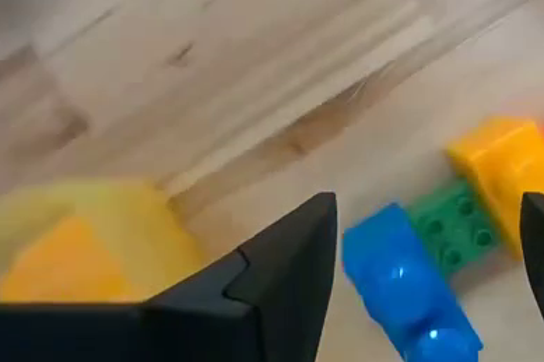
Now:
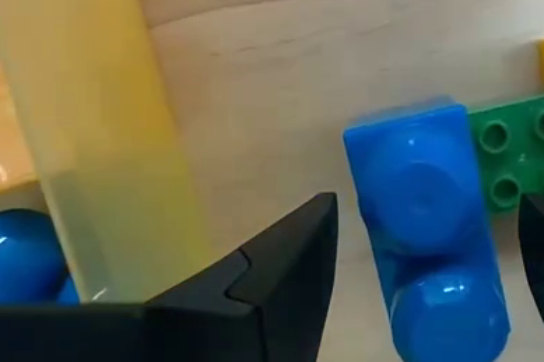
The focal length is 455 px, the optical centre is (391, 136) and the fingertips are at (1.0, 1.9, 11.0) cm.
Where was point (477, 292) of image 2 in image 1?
[452, 333]
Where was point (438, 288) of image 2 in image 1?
[428, 337]
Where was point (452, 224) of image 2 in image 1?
[426, 295]
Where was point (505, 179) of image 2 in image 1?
[451, 250]
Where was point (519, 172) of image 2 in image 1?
[458, 243]
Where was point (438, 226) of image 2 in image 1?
[417, 302]
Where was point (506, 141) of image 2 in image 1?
[444, 228]
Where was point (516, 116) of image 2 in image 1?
[444, 210]
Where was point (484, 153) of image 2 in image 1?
[432, 239]
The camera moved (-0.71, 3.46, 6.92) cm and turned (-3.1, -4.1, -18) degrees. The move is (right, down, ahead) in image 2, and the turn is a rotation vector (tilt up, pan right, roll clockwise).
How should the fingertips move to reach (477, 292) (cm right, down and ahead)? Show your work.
In image 1: (452, 333)
Lens distortion: small
Without the rotation = (452, 333) rotated by (3.1, 4.1, 18) degrees = (424, 320)
Disparity in x = 424 − 477 = -53 px
Pixels from centre = 424 − 391 = 33 px
Depth = (focal length × move right − pixels from centre × move ahead) / disparity = (455 × (-0.71) − 33 × 6.92) / (-53) = (-323.05 − 228.36) / (-53) = -551.41 / (-53) = 10.4 cm
Right of the camera = (x − centre x) × depth / focal length = (477 − 391) × 10.4 / 455 = 2.0 cm
Down from the camera = (y − centre y) × depth / focal length = (292 − 136) × 10.4 / 455 = 3.6 cm
Offset = (right, down, depth) − fingertips = (2.0, 3.6, 10.4) − (1.0, 1.9, 11.0) = (1.0, 1.7, -0.6) cm
Between the fingers? maybe
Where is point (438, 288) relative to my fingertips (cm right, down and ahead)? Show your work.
In image 1: (428, 337)
Lens distortion: small
Without the rotation = (428, 337) rotated by (3.1, 4.1, 18) degrees = (400, 316)
Disparity in x = 400 − 438 = -38 px
Pixels from centre = 400 − 391 = 9 px
Depth = (focal length × move right − pixels from centre × move ahead) / disparity = (455 × (-0.71) − 9 × 6.92) / (-38) = (-323.05 − 62.28) / (-38) = -385.33 / (-38) = 10.1 cm
Right of the camera = (x − centre x) × depth / focal length = (438 − 391) × 10.1 / 455 = 1.0 cm
Down from the camera = (y − centre y) × depth / focal length = (288 − 136) × 10.1 / 455 = 3.4 cm
Offset = (right, down, depth) − fingertips = (1.0, 3.4, 10.1) − (1.0, 1.9, 11.0) = (0.0, 1.5, -0.9) cm
Between the fingers? maybe
